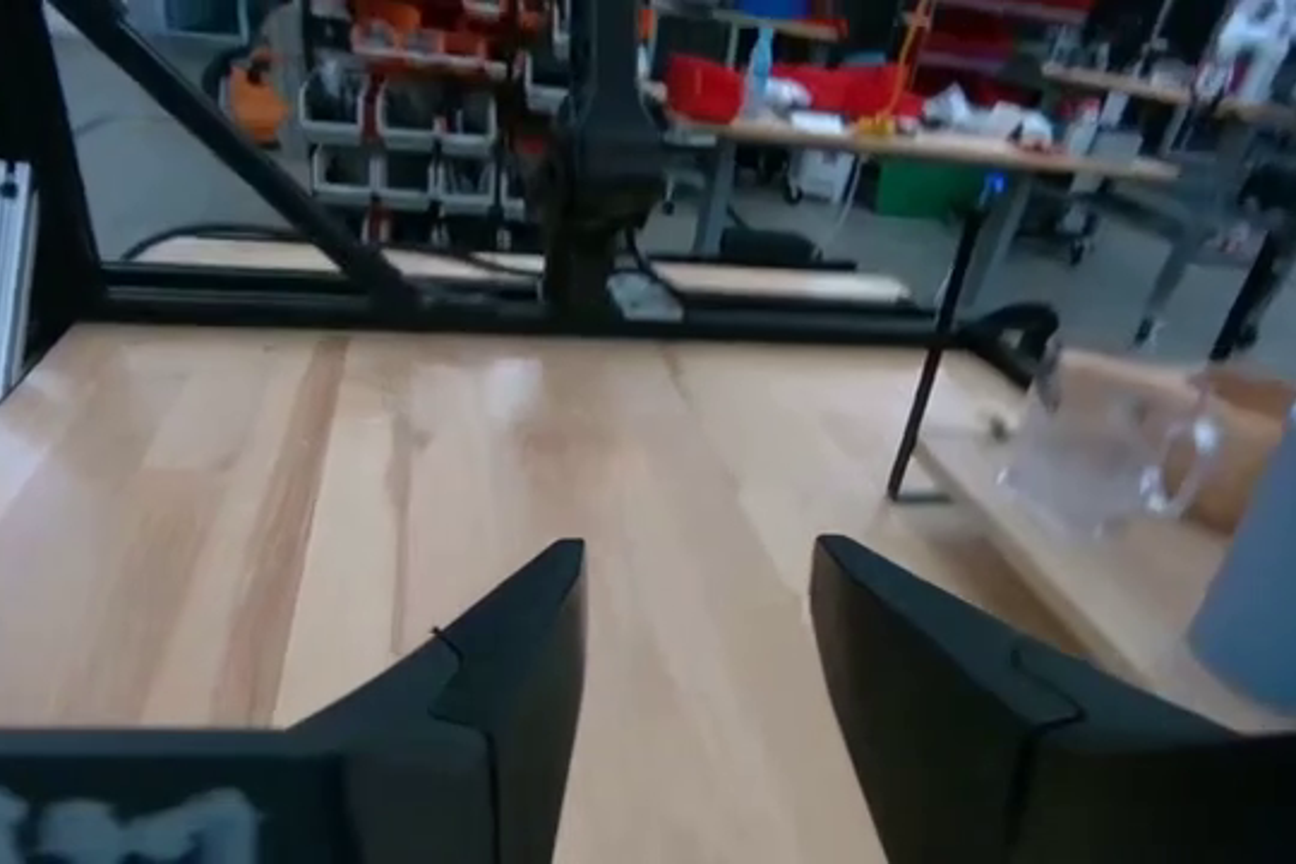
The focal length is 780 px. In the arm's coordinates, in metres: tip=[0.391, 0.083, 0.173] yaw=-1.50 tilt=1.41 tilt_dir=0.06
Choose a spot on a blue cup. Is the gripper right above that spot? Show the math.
Blue cup: pixel (1287, 632)
Going straight down, the gripper lands: below the image
Offset right in the image ≈ 0.249 m
Offset up in the image ≈ 0.126 m
Image right, in the arm's axes = (cos(yaw), sin(yaw)) = (cos(-1.50), sin(-1.50)) = (0.071, -0.997)
Image up, in the arm's axes = (-sin(yaw), cos(yaw)) = (0.997, 0.071)
Move = offset right × image right + offset up × image up = 0.249 × (0.071, -0.997) + 0.126 × (0.997, 0.071) = (0.143, -0.239) m
Target = tip + move = (0.391, 0.083) + (0.143, -0.239) = (0.534, -0.156) m
Distance to move = √(0.143² + (-0.239)²) = 0.279 m
Lined up (within 0.02 m)? 0.279 ≥ 0.02, so no
